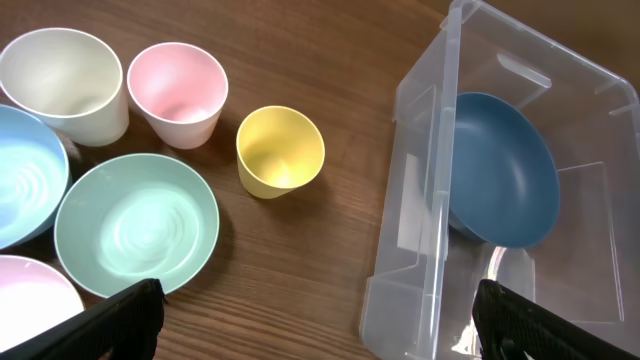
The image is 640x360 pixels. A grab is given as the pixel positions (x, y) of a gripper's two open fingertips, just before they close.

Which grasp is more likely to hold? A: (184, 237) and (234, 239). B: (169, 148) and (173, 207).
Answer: A

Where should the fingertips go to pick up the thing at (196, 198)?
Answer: [[38, 250], [117, 231]]

